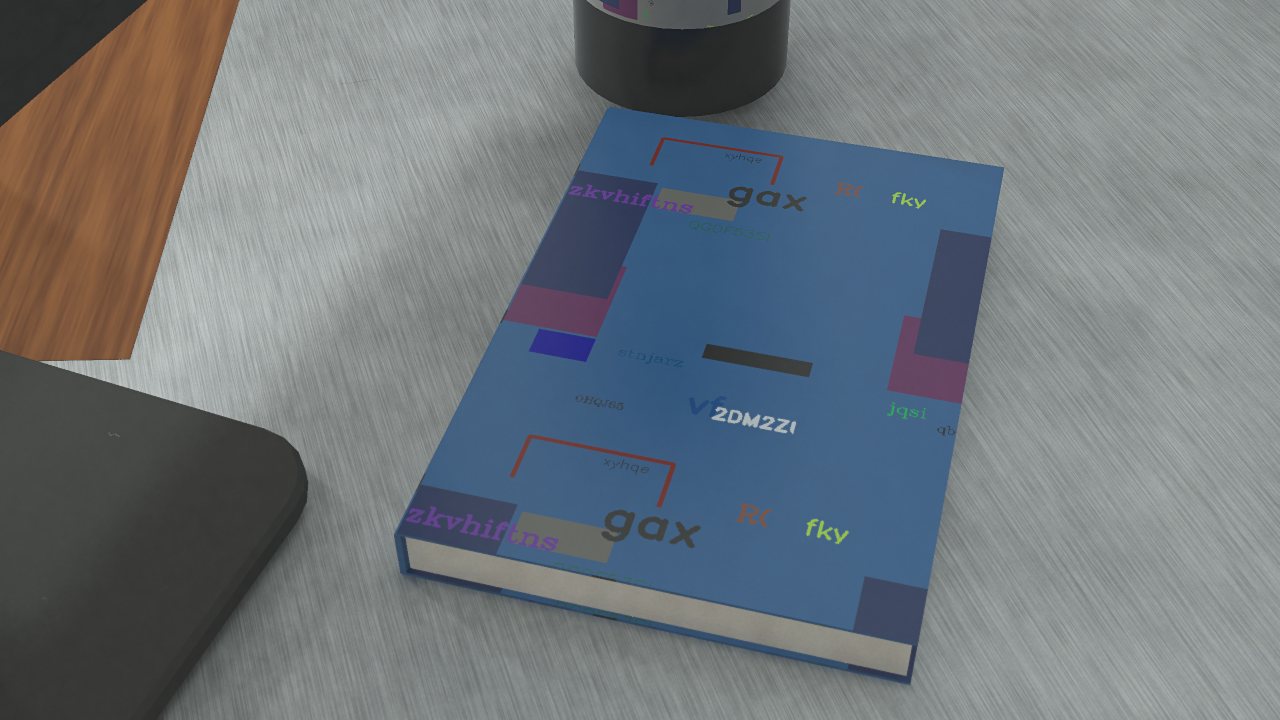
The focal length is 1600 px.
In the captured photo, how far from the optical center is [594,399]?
49.1 cm

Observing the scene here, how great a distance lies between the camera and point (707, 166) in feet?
1.893

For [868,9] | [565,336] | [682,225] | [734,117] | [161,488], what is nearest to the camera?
[161,488]

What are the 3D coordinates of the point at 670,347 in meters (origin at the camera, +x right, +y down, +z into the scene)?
(0.010, -0.004, 0.508)

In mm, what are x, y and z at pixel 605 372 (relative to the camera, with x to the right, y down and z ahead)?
(-11, 4, 500)

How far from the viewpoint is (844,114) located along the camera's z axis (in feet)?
2.074

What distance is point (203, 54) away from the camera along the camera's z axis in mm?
665

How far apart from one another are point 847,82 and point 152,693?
36.9cm

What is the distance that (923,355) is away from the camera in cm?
50.5

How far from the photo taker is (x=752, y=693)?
0.435 m

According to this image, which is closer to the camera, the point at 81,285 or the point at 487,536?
the point at 487,536

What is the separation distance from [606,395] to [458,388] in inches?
2.24

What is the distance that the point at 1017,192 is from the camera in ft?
1.953

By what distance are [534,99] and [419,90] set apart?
4.7 centimetres

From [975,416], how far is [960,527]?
48 mm

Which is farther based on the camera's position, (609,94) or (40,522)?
(609,94)

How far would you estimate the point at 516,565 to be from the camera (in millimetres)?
451
